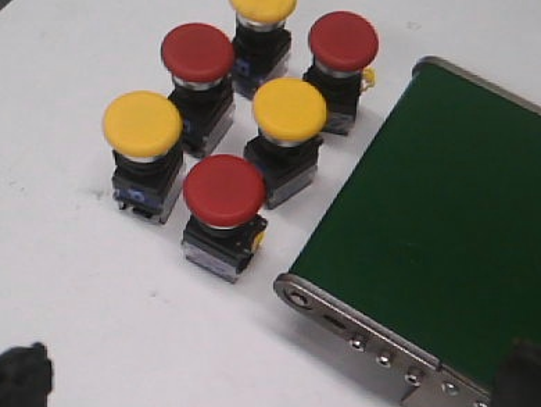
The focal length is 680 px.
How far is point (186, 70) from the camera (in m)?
0.347
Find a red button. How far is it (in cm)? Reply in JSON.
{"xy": [343, 39], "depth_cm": 36.4}
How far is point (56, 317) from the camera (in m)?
0.361
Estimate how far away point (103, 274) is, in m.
0.374
